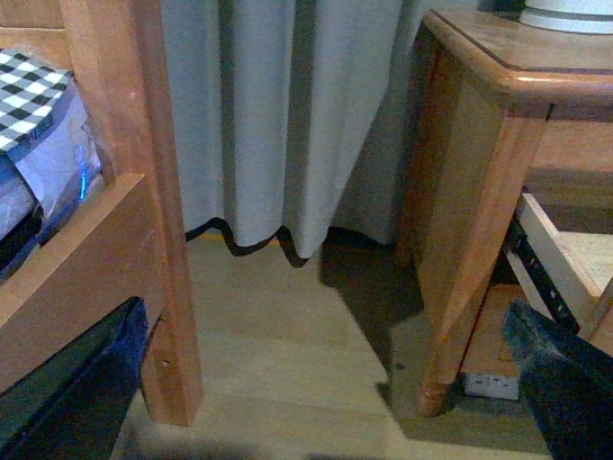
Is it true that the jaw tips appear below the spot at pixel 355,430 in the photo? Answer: no
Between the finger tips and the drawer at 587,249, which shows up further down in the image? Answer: the finger tips
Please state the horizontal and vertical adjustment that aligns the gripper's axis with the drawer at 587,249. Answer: right 28.5 cm, down 16.7 cm
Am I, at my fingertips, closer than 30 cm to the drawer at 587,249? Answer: no
